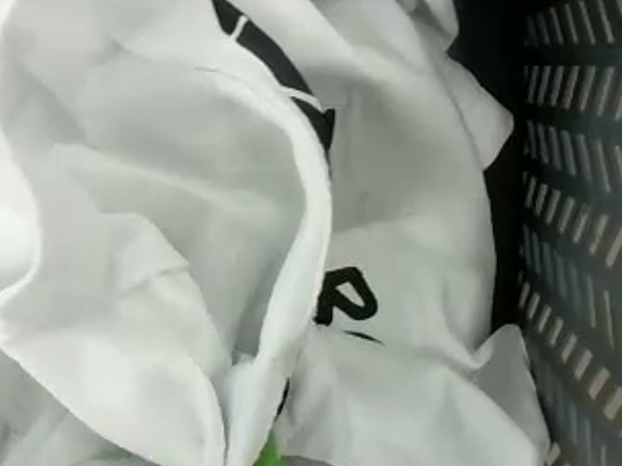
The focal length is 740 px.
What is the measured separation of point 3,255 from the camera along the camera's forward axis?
0.121 m

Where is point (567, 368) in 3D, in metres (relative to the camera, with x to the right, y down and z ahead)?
(0.071, 0.037, 0.194)

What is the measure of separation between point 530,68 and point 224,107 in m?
0.126

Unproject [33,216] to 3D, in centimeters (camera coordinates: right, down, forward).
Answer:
(-4.5, -0.2, 11.5)

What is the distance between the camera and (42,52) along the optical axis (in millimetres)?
122

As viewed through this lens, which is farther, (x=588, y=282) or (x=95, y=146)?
(x=588, y=282)

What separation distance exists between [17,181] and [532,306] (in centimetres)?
16.4

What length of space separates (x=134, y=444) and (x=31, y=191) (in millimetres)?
45

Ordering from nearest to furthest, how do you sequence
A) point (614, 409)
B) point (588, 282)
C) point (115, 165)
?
point (115, 165) → point (614, 409) → point (588, 282)

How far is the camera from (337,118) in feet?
0.560

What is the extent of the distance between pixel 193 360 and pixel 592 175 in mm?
113

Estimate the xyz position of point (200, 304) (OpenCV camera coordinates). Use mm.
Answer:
(-19, 12, 124)

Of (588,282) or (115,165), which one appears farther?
(588,282)

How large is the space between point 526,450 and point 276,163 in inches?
4.25

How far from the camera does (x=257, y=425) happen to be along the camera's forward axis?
4.58 inches

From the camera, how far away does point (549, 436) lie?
8.05 inches

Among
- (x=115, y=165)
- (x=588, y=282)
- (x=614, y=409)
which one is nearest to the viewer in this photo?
(x=115, y=165)

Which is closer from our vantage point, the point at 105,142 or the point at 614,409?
the point at 105,142

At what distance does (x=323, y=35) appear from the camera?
144mm

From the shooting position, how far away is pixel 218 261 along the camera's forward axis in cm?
13.1

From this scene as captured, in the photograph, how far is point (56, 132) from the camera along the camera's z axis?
0.125 meters

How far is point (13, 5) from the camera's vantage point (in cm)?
11.6
